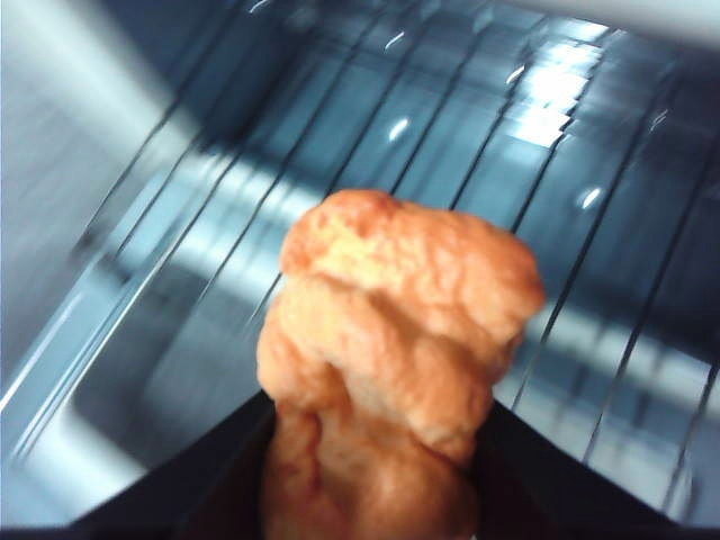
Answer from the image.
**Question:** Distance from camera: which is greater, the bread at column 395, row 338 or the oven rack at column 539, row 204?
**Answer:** the oven rack

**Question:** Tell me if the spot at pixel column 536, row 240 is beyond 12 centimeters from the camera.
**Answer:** yep

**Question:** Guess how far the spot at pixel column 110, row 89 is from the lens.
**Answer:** around 22.9 centimeters

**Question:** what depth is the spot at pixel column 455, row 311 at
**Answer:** around 9.2 centimeters

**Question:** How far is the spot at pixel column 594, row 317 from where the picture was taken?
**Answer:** around 22.3 centimeters

